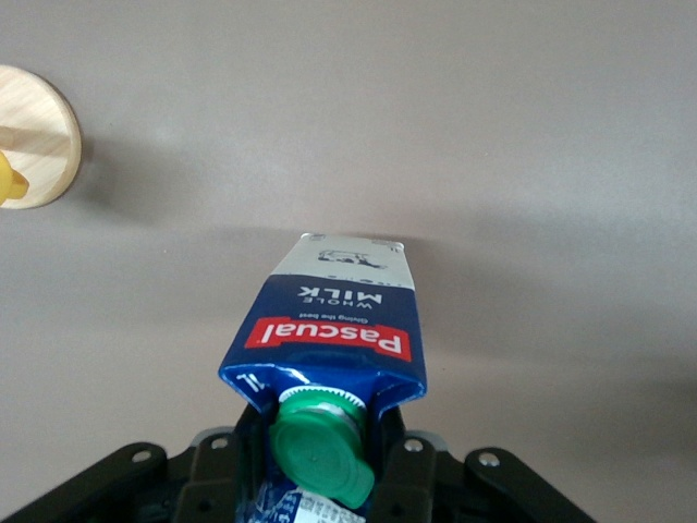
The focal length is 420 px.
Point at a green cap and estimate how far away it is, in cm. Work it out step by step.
Location: (318, 427)
Endpoints: (309, 491), (344, 392)
Apparent span = √((344 - 309)² + (491 - 392)²) = 105 px
Real span ≈ 3.2 cm
Depth = focal length × real span / apparent span = 420 × 3.2 / 105 = 12.8 cm
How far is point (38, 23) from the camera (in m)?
0.39
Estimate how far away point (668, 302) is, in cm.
42.0
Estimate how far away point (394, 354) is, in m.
0.14
